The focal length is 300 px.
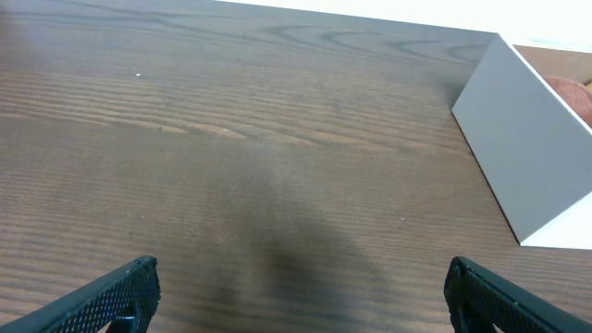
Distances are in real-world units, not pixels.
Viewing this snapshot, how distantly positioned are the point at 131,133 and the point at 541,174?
1.203 feet

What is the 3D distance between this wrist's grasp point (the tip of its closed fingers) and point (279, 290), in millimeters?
129

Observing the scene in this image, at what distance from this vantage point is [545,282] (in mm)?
235

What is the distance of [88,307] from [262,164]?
8.76 inches

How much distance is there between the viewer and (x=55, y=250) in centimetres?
21.5

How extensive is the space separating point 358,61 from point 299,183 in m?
0.248

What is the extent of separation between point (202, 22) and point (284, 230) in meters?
0.388

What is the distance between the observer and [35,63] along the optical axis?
1.187 ft

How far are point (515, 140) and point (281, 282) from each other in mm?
237

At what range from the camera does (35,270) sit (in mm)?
205

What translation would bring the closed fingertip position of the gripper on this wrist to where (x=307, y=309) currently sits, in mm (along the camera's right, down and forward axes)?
(7, 64, 110)

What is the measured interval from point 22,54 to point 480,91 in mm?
544

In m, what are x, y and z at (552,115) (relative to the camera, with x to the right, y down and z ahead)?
(0.195, -0.040, 0.228)

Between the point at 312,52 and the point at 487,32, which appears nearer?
the point at 312,52

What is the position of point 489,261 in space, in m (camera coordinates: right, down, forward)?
(0.156, 0.077, 0.243)

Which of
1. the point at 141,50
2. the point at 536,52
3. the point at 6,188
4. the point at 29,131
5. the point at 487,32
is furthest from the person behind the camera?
the point at 487,32

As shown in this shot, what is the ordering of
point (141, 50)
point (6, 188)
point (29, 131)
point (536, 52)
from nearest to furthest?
point (6, 188), point (29, 131), point (536, 52), point (141, 50)

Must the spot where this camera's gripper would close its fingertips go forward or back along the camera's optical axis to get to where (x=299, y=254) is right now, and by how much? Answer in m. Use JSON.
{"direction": "forward", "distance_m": 0.136}

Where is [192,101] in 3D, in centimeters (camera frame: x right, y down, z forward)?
(-12.0, -7.5, 34.1)

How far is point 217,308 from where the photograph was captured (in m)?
0.200

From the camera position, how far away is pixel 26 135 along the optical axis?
0.930 ft

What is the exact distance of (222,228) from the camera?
9.43 inches

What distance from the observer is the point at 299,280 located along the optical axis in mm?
218

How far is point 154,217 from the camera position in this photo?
240 mm

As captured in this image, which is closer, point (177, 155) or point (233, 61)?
point (177, 155)

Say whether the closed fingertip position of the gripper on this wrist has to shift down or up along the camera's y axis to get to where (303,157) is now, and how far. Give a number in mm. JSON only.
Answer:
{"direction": "up", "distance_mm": 43}

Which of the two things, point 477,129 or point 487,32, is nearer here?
point 477,129
